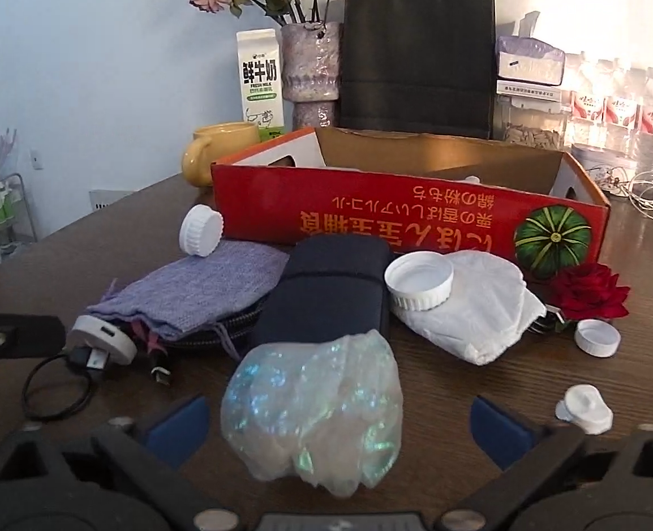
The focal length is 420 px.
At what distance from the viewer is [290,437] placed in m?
0.123

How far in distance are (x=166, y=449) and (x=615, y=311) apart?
0.258 m

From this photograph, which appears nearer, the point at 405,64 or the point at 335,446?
the point at 335,446

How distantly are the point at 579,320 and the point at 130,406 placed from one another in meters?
0.271

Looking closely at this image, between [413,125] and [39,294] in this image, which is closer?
[39,294]

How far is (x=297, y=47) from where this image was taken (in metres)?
0.670

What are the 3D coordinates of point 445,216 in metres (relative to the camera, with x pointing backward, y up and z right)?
(-0.300, 0.037, 0.086)

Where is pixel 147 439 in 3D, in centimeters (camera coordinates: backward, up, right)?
(-8.7, -4.0, -4.3)

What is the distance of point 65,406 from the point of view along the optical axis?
195mm

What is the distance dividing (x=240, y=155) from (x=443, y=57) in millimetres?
399

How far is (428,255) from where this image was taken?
0.264m

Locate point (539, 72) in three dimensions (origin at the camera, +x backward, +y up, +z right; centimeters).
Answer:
(-51.8, 29.2, 30.9)

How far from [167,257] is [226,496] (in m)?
0.254

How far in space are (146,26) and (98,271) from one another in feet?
2.992

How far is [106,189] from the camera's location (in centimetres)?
123.8

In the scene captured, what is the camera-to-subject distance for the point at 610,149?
576mm

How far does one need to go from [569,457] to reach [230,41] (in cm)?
99.6

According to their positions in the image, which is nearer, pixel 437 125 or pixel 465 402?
pixel 465 402

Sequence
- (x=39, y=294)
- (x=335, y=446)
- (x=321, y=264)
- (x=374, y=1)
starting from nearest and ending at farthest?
1. (x=335, y=446)
2. (x=321, y=264)
3. (x=39, y=294)
4. (x=374, y=1)

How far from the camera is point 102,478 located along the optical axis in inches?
2.84

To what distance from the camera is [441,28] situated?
0.574 meters

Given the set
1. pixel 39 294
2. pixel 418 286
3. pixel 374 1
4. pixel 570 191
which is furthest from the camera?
pixel 374 1

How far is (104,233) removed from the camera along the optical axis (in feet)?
1.420
